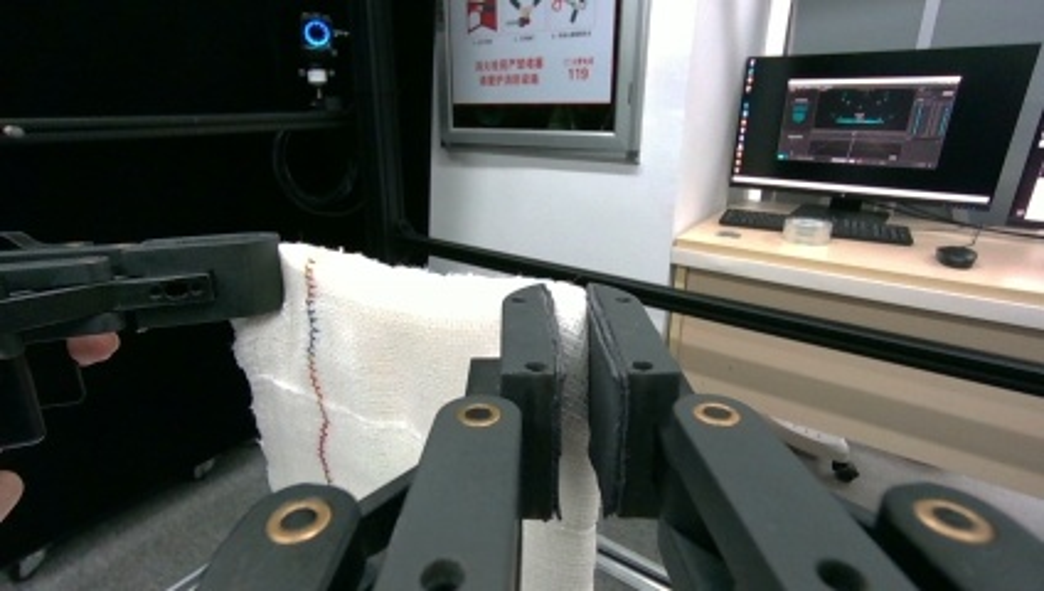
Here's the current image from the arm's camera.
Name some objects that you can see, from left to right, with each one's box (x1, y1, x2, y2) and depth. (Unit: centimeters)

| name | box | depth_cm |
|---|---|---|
| framed poster | [438, 0, 648, 160] | 132.5 |
| white desk | [670, 217, 1044, 497] | 95.5 |
| black keyboard | [719, 209, 914, 246] | 128.3 |
| black computer monitor | [731, 44, 1039, 217] | 127.3 |
| clear tape roll | [783, 217, 832, 246] | 122.3 |
| black computer mouse | [936, 246, 978, 268] | 108.2 |
| black computer monitor | [1010, 113, 1044, 229] | 117.8 |

